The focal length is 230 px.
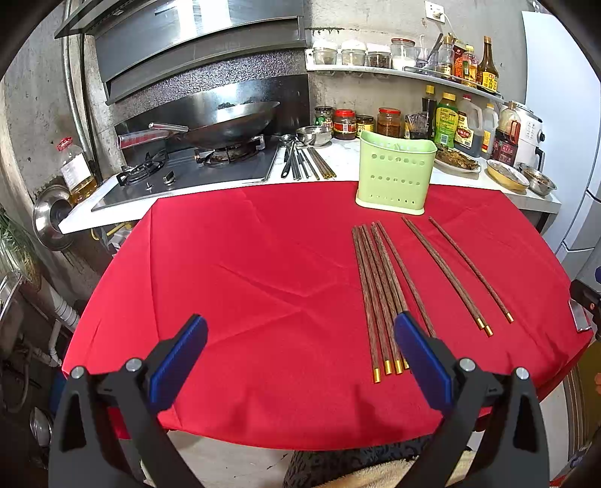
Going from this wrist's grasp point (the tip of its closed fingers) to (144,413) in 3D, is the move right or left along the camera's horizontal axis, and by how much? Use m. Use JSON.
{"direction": "left", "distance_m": 0.045}

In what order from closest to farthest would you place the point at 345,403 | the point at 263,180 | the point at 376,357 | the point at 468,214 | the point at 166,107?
the point at 345,403, the point at 376,357, the point at 468,214, the point at 263,180, the point at 166,107

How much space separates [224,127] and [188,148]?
478 mm

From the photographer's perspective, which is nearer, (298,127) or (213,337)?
(213,337)

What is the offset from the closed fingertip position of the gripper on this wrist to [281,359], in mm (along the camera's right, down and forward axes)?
(-20, 82, 106)

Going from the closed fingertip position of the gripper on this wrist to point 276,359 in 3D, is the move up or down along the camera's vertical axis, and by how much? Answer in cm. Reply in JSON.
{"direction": "down", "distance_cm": 8.3}

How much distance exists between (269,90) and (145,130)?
500 millimetres

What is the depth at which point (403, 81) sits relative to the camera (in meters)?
0.642

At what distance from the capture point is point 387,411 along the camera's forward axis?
18.1 cm

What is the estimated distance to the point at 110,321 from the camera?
0.880ft

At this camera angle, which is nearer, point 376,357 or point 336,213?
point 376,357

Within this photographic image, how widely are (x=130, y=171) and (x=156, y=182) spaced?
0.801ft

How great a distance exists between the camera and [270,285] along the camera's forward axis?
31.3 cm

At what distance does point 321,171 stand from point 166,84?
787 mm

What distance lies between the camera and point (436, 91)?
2.042 feet

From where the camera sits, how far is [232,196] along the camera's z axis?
1.644 feet

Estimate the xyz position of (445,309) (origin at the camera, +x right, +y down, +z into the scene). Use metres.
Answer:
(0.194, 0.075, 0.258)

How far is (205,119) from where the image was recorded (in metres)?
0.714

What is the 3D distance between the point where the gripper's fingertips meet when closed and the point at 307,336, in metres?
0.139

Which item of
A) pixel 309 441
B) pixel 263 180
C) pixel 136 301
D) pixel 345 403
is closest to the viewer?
pixel 309 441

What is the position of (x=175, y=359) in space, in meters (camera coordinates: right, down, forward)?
(-0.049, 0.042, 0.076)

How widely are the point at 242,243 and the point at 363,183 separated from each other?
0.800 feet

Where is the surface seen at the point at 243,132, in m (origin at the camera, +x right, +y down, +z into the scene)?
(-0.157, -0.337, 0.573)

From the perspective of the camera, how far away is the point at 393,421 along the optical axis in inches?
6.76

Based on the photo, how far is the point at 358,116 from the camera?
2.487 ft

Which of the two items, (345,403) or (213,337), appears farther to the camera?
(213,337)

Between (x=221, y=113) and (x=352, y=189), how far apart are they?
0.612 meters
